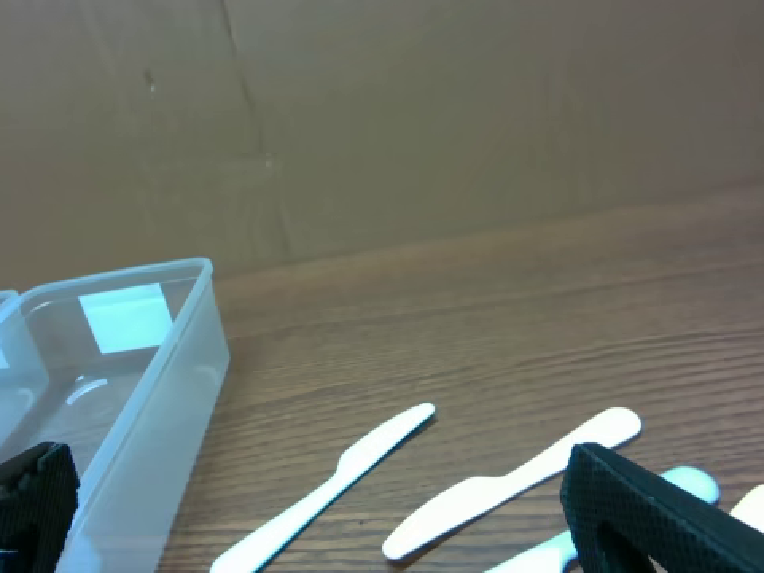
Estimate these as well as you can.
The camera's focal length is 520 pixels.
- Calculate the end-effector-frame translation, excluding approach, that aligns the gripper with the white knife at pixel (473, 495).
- right: 0.091 m, then down: 0.161 m
